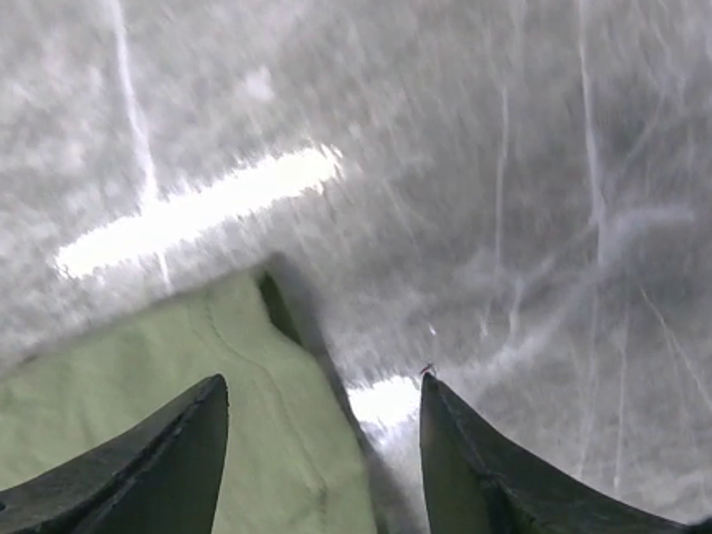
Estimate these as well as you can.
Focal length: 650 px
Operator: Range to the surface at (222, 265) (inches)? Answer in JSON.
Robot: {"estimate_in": 7.2}
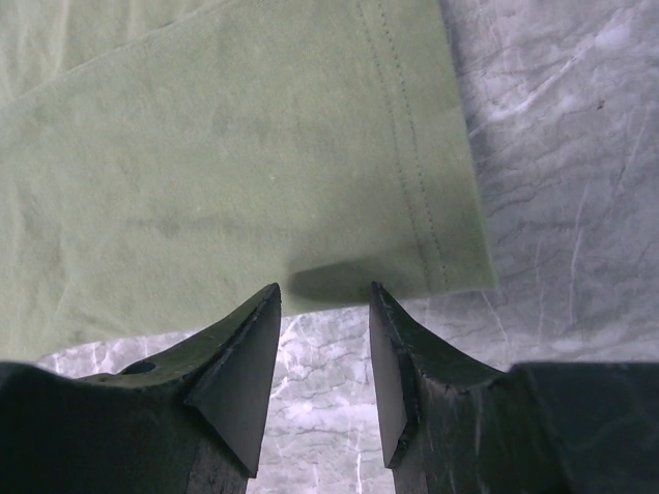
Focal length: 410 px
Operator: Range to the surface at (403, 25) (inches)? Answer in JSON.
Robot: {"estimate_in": 5.1}
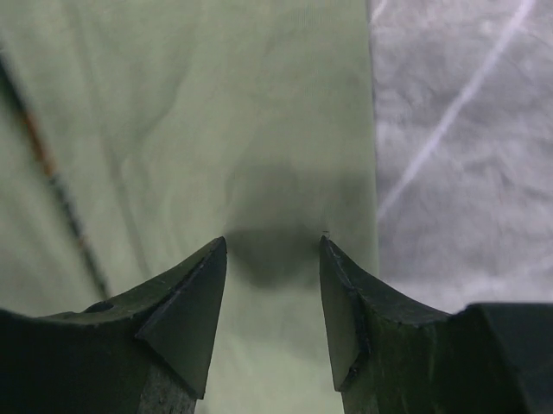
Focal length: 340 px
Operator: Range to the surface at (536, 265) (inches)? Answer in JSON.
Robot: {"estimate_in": 6.2}
